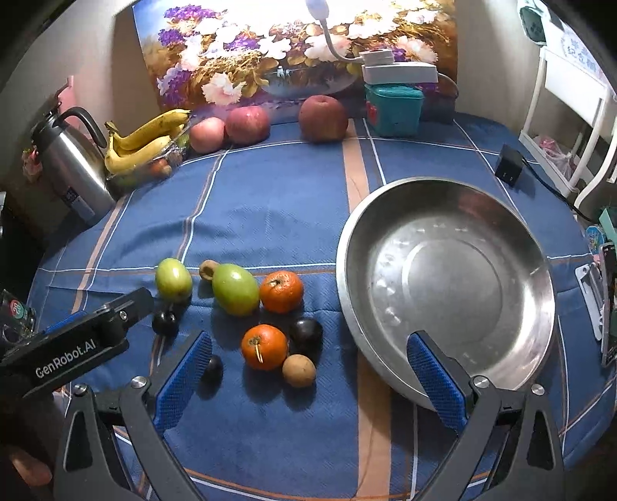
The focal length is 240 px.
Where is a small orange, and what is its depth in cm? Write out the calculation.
Position in the image: (281, 289)
Edge pixels: (259, 292), (303, 292)
Size in the image = 303 - 259 = 44 px
Physical size: about 3.5 cm
Depth = focal length * physical size / size in the image = 240 * 3.5 / 44 = 19.1 cm
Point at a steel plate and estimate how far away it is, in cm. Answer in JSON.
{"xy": [431, 254], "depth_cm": 20.9}
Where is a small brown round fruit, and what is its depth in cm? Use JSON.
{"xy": [299, 369], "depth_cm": 15.7}
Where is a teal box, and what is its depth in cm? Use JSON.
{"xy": [393, 105], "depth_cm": 26.8}
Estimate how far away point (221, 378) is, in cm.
17.6
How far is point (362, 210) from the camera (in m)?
0.20
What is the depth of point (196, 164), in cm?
34.7
